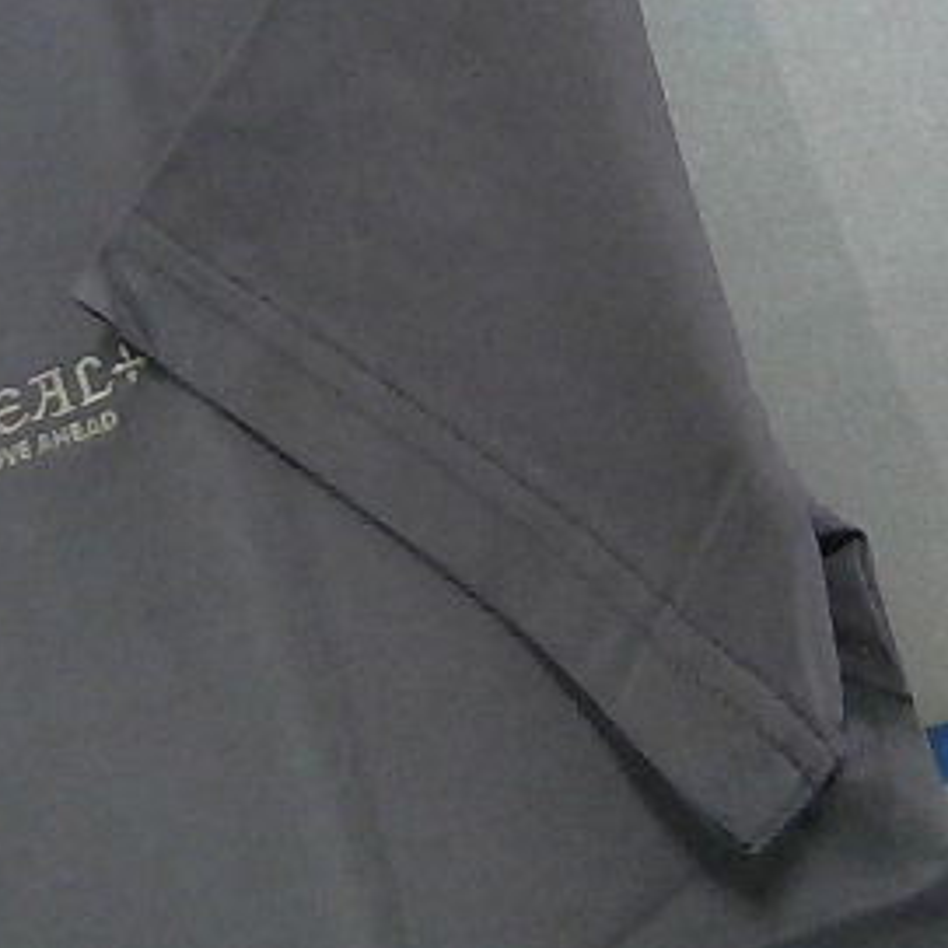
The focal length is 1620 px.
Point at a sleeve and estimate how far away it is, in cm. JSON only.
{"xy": [414, 246], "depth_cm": 31.1}
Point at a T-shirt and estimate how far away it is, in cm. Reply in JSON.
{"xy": [148, 701], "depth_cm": 31.2}
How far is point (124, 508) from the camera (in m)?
0.32
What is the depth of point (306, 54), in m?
0.32
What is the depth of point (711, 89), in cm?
30.1
